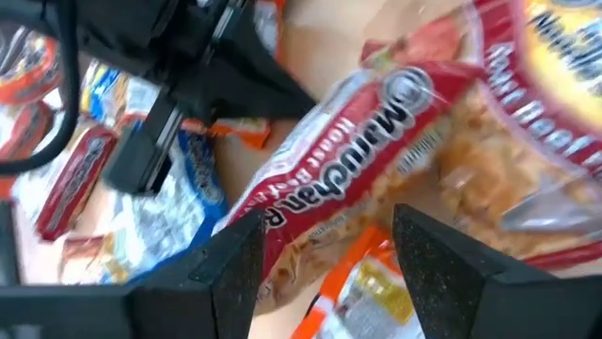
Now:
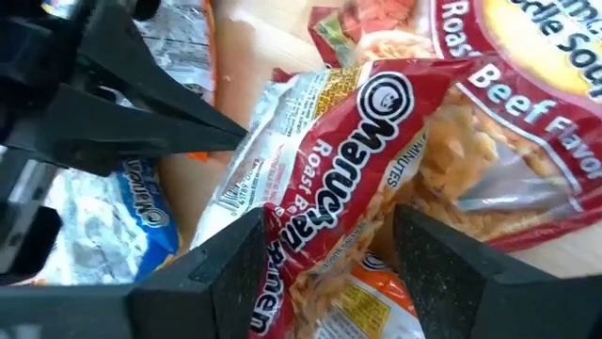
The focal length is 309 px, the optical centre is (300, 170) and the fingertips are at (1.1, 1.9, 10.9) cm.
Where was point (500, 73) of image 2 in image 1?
[544, 109]
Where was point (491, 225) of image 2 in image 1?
[530, 244]
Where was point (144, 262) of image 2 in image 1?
[199, 230]
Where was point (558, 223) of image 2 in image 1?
[594, 246]
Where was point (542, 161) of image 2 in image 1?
[581, 189]
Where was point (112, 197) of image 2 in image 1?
[177, 171]
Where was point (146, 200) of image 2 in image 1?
[206, 176]
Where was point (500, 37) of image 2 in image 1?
[542, 78]
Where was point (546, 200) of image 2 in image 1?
[584, 224]
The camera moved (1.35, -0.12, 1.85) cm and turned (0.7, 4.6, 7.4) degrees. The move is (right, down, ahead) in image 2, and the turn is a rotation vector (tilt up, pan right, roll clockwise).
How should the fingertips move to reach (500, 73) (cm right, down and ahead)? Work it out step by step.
Same point in image 1: (544, 109)
Lens distortion: small, but the parallax is too slight for a reliable depth
Estimated depth ≈ 9.9 cm
Right of the camera = (x - centre x) · depth / focal length = (500 - 300) · 9.9 / 309 = 6.4 cm
Down from the camera = (y - centre y) · depth / focal length = (73 - 170) · 9.9 / 309 = -3.1 cm
Offset = (right, down, depth) - fingertips = (6.4, -3.1, 9.9) - (1.1, 1.9, 10.9) = (5.3, -5.0, -1.0) cm
Between the fingers? no
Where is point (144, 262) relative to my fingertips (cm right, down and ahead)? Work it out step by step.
Same point in image 1: (199, 230)
Lens distortion: small
Corrected for the turn = (199, 230) rotated by (-0.7, -4.6, -7.4) degrees = (180, 250)
Parallax in x = 180 - 144 = 36 px
Pixels from centre = 180 - 300 = -120 px
Depth = (focal length · move right - pixels from centre · move ahead) / parallax = (309 · 1.35 - (-120) · 1.85) / 36 = (417.15 - (-222)) / 36 = 639.15 / 36 = 17.8 cm
Right of the camera = (x - centre x) · depth / focal length = (144 - 300) · 17.8 / 309 = -9.0 cm
Down from the camera = (y - centre y) · depth / focal length = (262 - 170) · 17.8 / 309 = 5.3 cm
Offset = (right, down, depth) - fingertips = (-9.0, 5.3, 17.8) - (1.1, 1.9, 10.9) = (-10.1, 3.4, 6.9) cm
Between the fingers? no
